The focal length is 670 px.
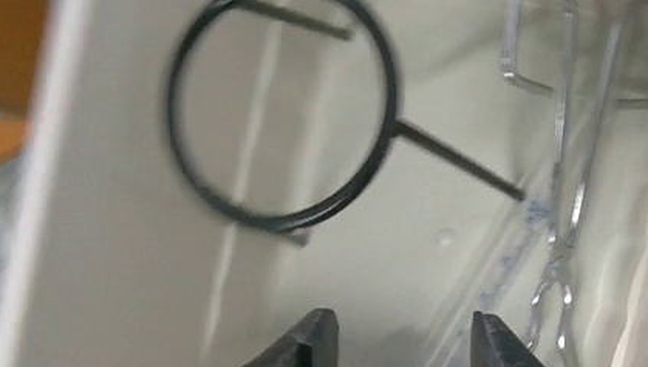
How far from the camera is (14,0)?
0.389 m

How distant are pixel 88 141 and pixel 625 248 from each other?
0.730ft

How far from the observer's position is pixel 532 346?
297mm

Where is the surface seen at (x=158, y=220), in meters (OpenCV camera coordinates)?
(-0.065, 0.016, 0.283)

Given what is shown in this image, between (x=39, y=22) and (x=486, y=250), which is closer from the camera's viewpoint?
(x=486, y=250)

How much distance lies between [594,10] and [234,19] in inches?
6.30

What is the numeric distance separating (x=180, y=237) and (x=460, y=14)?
167 millimetres

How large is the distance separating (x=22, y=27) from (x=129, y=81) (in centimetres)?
16.6

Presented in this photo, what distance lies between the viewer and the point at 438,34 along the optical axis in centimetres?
33.1

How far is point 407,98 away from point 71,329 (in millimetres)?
180

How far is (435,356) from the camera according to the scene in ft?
1.034

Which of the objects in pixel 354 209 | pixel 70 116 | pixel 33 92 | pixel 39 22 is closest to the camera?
pixel 70 116

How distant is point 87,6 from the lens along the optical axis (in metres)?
0.229

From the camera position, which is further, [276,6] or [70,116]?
[276,6]

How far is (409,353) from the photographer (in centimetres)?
32.0

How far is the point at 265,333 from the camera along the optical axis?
35.2 centimetres

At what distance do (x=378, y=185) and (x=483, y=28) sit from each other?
91mm

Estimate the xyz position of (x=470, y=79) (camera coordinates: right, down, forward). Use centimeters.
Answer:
(7.1, -5.0, 32.2)

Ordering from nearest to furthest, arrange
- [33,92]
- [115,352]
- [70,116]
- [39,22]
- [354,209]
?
1. [70,116]
2. [115,352]
3. [354,209]
4. [33,92]
5. [39,22]

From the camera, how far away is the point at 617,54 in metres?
0.294

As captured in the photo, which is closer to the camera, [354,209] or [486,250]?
[486,250]

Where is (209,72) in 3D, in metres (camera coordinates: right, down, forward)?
(-0.045, -0.045, 0.289)

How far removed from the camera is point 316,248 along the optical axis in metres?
0.345
